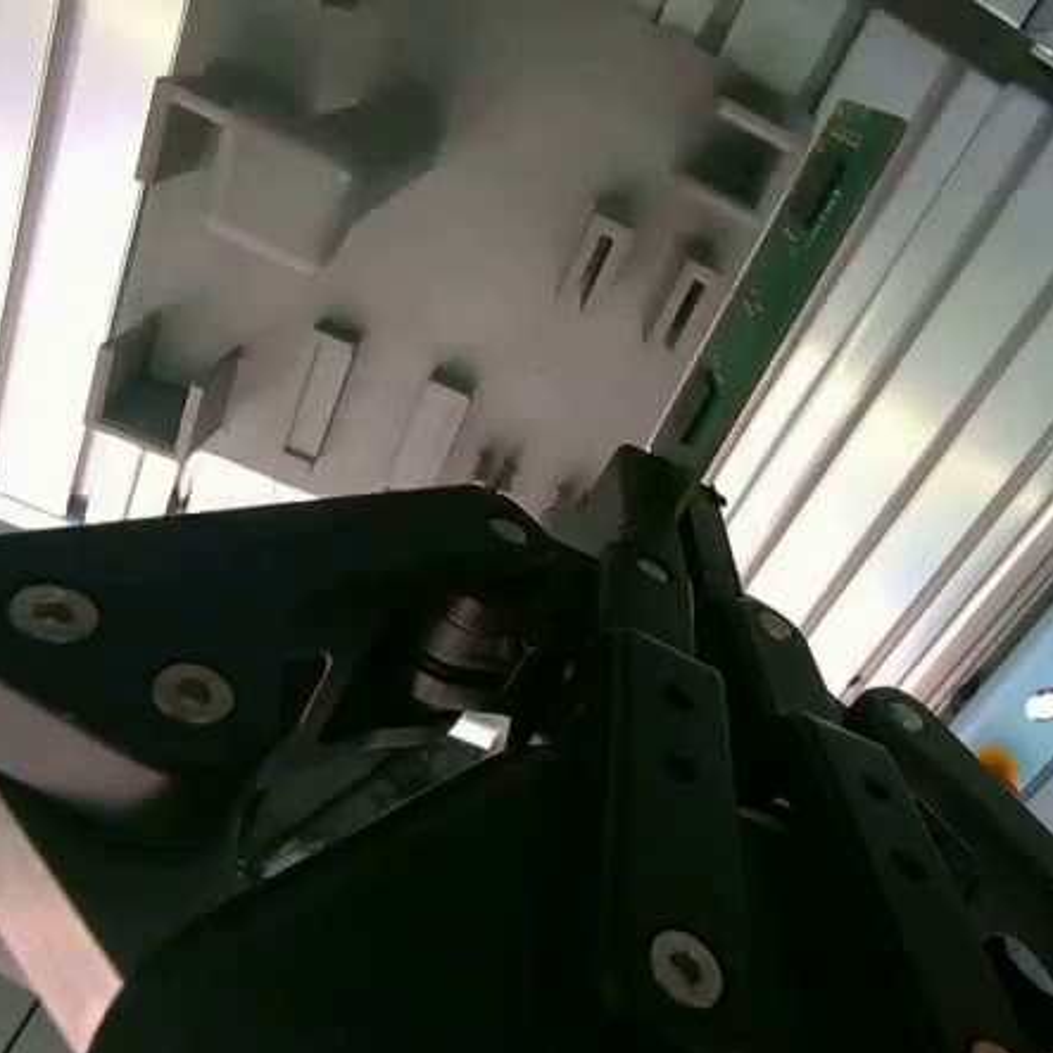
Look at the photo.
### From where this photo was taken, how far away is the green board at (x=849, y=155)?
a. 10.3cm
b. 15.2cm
b.

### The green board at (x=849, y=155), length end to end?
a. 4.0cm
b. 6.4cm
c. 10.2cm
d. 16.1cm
b.

